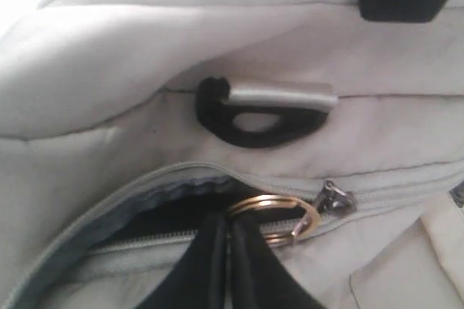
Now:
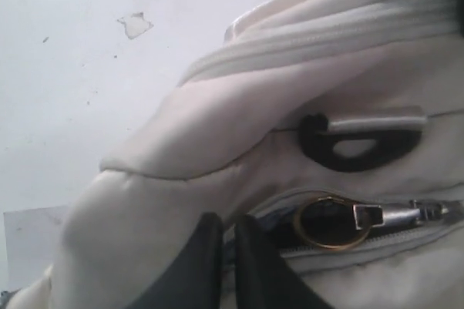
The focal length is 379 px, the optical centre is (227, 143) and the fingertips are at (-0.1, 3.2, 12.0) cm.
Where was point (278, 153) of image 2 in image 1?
[167, 118]
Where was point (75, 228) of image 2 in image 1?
out of view
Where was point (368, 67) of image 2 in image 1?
[282, 30]
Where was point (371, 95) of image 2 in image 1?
[281, 64]
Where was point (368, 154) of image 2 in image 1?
[269, 131]
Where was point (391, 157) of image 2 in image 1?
[293, 137]
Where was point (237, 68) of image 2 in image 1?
out of view
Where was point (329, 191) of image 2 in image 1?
[223, 169]
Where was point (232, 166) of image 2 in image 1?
[101, 128]
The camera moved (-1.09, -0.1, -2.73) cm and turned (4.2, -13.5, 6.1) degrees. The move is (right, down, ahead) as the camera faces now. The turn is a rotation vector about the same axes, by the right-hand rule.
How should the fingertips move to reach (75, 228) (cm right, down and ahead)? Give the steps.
Match in image 1: out of view, so can't triangulate
Estimated depth ≈ 11.3 cm
Right of the camera = (x − centre x) × depth ÷ focal length = (75 − 227) × 11.3 ÷ 379 = -4.5 cm
Down from the camera = (y − centre y) × depth ÷ focal length = (228 − 143) × 11.3 ÷ 379 = 2.5 cm
Offset = (right, down, depth) − fingertips = (-4.5, 2.5, 11.3) − (-0.1, 3.2, 12.0) = (-4.4, -0.7, -0.7) cm
If I closed now, would that point be between the fingertips? maybe
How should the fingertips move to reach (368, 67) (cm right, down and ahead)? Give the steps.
Match in image 1: (282, 30)
Lens distortion: small
With the camera's turn undone = (282, 30) rotated by (-4.2, 13.5, -6.1) degrees = (364, 44)
Parallax in y = 44 − 67 = -23 px
Pixels from centre = 44 − 143 = -99 px
Depth = (focal length × move down − pixels from centre × move ahead) ÷ parallax = (379 × (-0.1) − (-99) × (-2.73)) ÷ (-23) = (-37.9 − 270.27) ÷ (-23) = -308.17 ÷ (-23) = 13.4 cm
Right of the camera = (x − centre x) × depth ÷ focal length = (368 − 227) × 13.4 ÷ 379 = 5.0 cm
Down from the camera = (y − centre y) × depth ÷ focal length = (67 − 143) × 13.4 ÷ 379 = -2.7 cm
Offset = (right, down, depth) − fingertips = (5.0, -2.7, 13.4) − (-0.1, 3.2, 12.0) = (5.1, -5.9, 1.4) cm
If I closed now, would that point be between the fingertips? no
